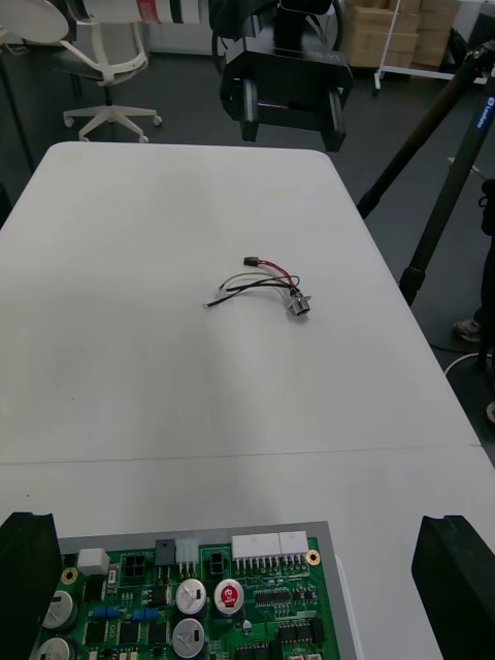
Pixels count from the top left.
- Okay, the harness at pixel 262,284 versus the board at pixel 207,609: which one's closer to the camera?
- That's the board.
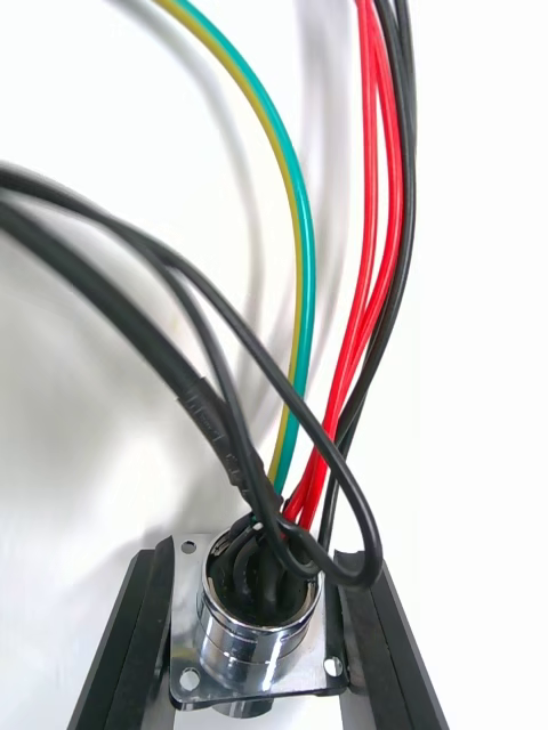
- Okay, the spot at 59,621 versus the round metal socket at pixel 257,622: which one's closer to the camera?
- That's the round metal socket at pixel 257,622.
